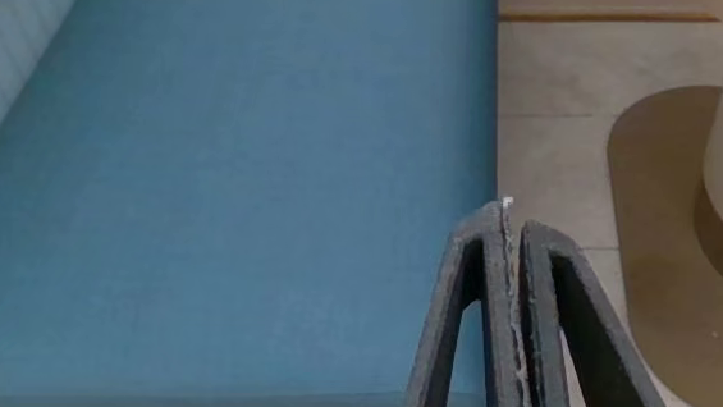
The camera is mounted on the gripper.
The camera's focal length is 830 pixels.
**Question:** What distance is the spot at pixel column 145, row 367 from the camera at?
a) 607 mm b) 389 mm
**Answer:** a

**Question:** am i right that the spot at pixel column 110, row 211 is further from camera than the spot at pixel column 214, row 309
a) No b) Yes
**Answer:** b

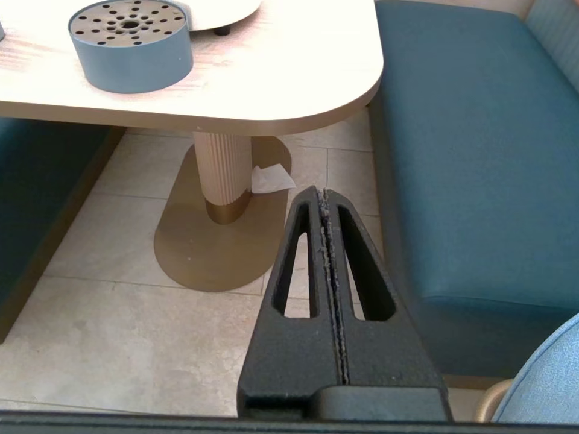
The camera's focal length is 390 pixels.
**Question:** What distance is the spot at pixel column 215, row 191 from the camera at?
a) 1151 mm b) 625 mm
**Answer:** a

**Question:** am i right that the spot at pixel column 30, row 231 is further from camera than the spot at pixel column 211, row 113
a) No b) Yes
**Answer:** b

